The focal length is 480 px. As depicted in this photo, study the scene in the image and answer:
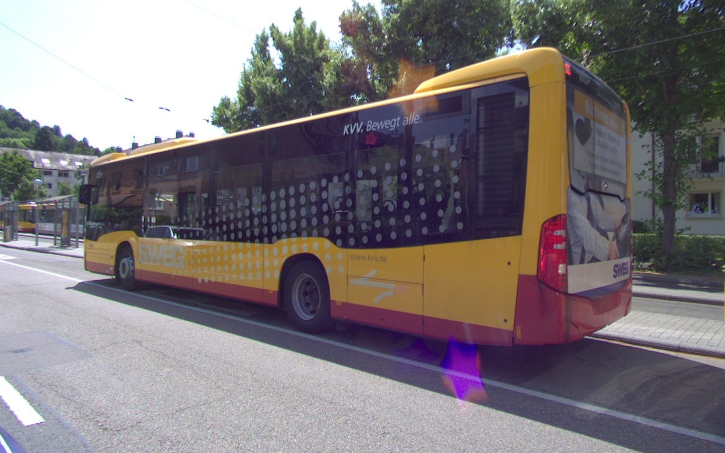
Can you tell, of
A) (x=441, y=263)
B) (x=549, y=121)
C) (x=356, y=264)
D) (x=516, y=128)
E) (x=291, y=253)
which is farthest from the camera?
(x=291, y=253)

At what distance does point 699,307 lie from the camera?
884 centimetres

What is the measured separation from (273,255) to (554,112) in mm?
4109

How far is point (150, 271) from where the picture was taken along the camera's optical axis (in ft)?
30.5

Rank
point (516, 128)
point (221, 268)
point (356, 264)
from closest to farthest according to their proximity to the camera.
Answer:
point (516, 128)
point (356, 264)
point (221, 268)

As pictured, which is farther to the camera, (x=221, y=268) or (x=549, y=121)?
(x=221, y=268)

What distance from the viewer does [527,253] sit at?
13.5 feet

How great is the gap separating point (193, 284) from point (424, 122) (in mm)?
5063

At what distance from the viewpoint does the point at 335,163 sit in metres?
7.91

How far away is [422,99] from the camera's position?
192 inches

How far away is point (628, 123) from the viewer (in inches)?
221

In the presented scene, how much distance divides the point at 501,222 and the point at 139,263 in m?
7.87

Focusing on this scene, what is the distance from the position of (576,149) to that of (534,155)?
0.43m

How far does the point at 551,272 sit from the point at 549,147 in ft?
3.46

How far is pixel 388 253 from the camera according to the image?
17.1 feet

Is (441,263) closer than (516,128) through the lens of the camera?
No

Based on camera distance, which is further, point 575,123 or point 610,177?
point 610,177

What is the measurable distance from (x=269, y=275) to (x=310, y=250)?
94 cm

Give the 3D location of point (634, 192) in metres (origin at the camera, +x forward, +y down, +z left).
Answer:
(5.65, -0.40, -3.31)

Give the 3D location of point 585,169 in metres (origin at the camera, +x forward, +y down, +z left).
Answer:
(4.31, -0.52, -2.06)

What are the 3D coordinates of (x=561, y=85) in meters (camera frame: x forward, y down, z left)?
(3.98, -1.18, -1.71)

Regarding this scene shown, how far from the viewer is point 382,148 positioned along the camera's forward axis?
216 inches

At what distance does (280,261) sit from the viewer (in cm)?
652
